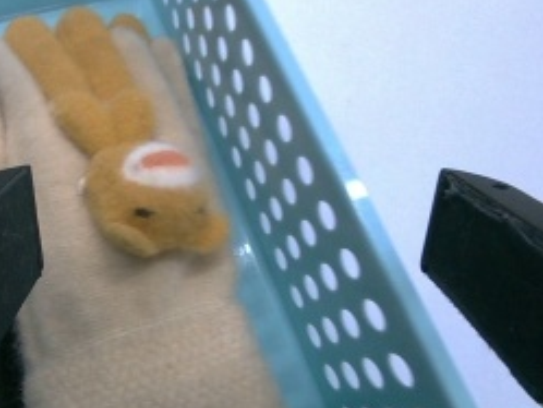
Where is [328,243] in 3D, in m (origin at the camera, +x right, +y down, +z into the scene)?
(0.016, 0.012, 0.146)

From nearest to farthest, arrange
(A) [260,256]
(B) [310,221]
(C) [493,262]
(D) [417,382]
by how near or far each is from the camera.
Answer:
(C) [493,262] < (D) [417,382] < (B) [310,221] < (A) [260,256]

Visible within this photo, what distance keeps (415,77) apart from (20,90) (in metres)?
0.19

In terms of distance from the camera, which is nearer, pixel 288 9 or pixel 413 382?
pixel 413 382

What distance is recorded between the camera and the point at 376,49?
261 millimetres

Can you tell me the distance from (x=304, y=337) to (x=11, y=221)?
4.87 inches

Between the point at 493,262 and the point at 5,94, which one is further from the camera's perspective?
the point at 5,94

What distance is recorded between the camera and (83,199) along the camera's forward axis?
142 millimetres

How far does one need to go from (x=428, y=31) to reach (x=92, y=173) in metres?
0.21

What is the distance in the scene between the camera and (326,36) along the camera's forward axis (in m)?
0.26

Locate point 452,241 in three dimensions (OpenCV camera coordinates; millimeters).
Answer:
(35, 7, 98)

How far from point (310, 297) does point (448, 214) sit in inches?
3.05

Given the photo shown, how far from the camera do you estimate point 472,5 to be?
28.9 centimetres

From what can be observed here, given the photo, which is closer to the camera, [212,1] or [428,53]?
[212,1]

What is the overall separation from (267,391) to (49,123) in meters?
0.12

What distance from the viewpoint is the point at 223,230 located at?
0.510ft

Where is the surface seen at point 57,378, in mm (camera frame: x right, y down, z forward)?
(-60, 50, 126)

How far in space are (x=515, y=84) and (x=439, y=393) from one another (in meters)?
0.21

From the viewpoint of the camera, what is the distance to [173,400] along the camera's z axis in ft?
0.43

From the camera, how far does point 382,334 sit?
0.14 m

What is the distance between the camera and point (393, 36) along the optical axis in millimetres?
267

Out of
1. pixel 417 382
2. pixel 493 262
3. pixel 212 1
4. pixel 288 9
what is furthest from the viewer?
pixel 288 9

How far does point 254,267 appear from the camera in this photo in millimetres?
196
